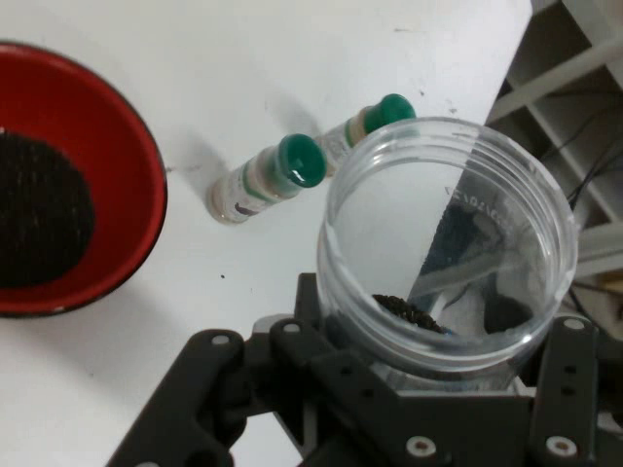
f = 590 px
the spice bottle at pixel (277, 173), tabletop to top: 10.2 cm.
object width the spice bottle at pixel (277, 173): 3.5 cm.
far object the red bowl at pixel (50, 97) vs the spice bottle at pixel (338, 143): The spice bottle.
